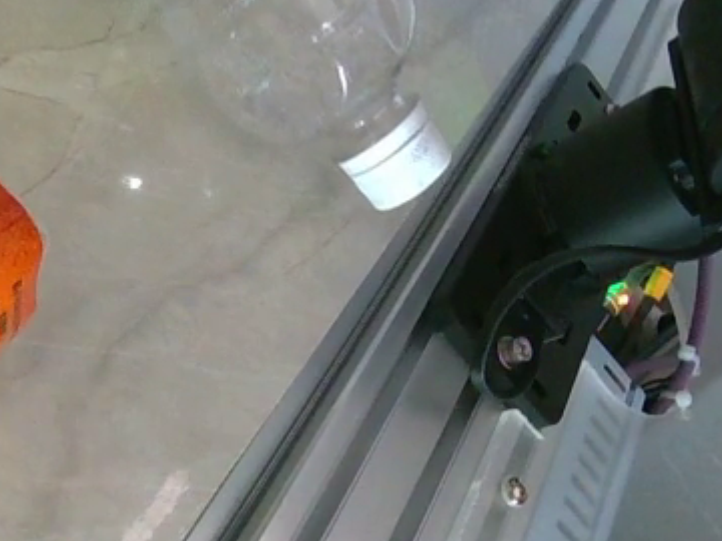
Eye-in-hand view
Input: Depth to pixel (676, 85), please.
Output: 30.8 cm
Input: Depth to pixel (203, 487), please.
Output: 20.7 cm
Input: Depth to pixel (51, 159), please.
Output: 21.2 cm
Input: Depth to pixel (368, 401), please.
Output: 25.7 cm
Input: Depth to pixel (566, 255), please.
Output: 31.8 cm
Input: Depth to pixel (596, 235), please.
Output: 32.1 cm
